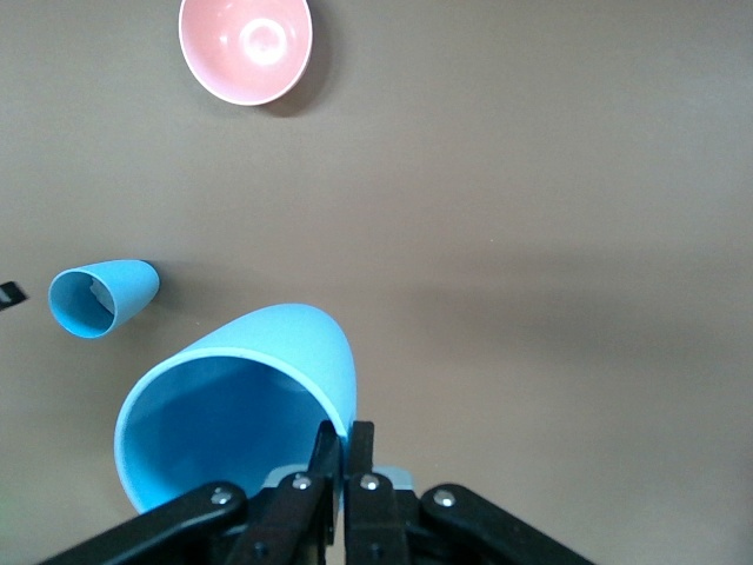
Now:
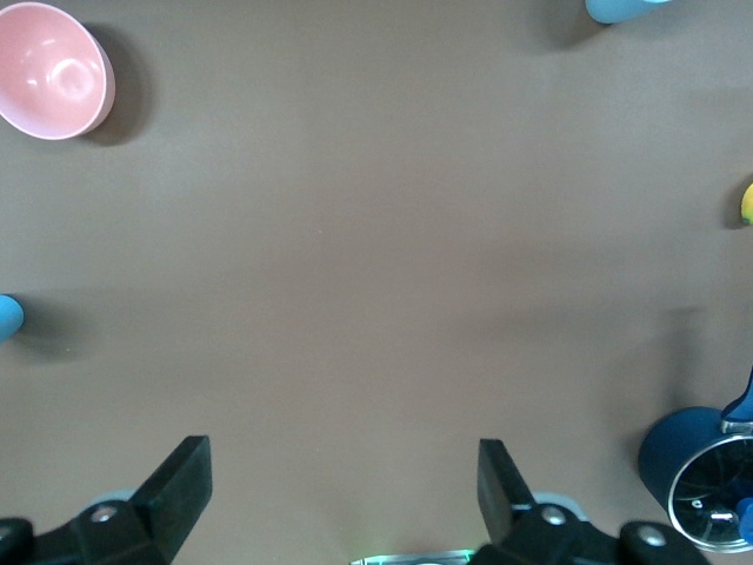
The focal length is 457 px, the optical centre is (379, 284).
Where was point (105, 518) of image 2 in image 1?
on the gripper
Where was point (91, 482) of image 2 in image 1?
hidden
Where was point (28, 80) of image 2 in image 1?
[221, 36]
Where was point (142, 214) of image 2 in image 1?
[305, 195]
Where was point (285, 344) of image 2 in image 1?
[428, 353]
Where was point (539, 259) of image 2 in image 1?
[729, 303]
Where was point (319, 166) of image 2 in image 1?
[508, 169]
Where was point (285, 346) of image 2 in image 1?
[428, 355]
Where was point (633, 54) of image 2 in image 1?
out of view
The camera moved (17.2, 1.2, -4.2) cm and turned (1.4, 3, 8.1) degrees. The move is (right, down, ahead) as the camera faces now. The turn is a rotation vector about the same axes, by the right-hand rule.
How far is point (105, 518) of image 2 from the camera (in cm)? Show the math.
Same point in image 1: it moves with the camera, so can't triangulate
Estimated depth ≈ 10.3 cm
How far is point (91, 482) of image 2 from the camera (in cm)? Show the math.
Same point in image 1: hidden, so can't triangulate
Estimated depth ≈ 67.2 cm
